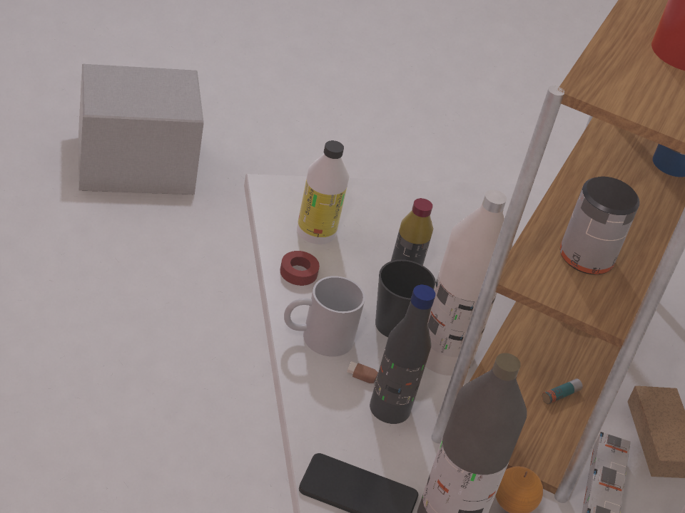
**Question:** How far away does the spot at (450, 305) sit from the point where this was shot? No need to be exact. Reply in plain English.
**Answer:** Along the camera's viewing axis, the spot at (450, 305) is 1.9 meters out.

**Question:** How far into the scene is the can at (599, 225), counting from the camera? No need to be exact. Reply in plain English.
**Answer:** The can at (599, 225) is at a depth of 1.6 meters.

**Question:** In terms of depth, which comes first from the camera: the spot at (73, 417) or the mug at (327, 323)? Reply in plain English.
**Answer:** When the spot at (73, 417) and the mug at (327, 323) are compared by distance to the camera, the closer is the mug at (327, 323).

